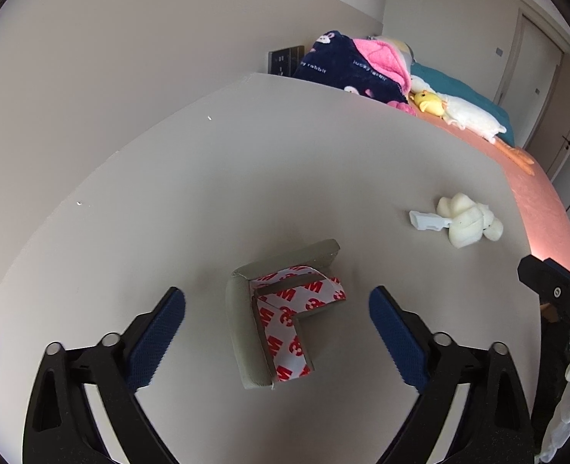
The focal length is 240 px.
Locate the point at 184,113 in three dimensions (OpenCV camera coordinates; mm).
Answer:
(-129, -154, 259)

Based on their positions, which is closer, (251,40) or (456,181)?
(456,181)

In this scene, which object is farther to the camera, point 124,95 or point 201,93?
point 201,93

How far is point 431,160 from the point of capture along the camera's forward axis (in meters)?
0.233

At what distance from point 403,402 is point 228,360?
0.100m

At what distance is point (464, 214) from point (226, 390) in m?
0.201

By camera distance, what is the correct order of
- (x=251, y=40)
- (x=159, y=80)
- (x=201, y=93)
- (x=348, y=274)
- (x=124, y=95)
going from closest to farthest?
(x=348, y=274) → (x=124, y=95) → (x=159, y=80) → (x=201, y=93) → (x=251, y=40)

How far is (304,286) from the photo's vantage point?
12.0cm

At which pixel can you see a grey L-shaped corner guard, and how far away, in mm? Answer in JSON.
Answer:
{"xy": [277, 312], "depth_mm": 111}

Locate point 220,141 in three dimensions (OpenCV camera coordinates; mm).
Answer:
(-64, -90, 217)

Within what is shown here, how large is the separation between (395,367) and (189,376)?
0.111m

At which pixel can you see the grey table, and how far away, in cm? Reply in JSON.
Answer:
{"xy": [238, 177], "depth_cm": 18.6}

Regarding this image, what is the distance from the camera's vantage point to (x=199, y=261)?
0.139 metres

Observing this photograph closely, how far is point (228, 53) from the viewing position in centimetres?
28.8

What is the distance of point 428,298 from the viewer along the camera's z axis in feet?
0.432

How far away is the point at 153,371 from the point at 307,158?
19.7 centimetres

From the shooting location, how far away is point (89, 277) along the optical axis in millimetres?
121

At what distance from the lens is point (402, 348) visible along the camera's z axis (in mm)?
72

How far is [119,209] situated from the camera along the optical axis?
15.8cm
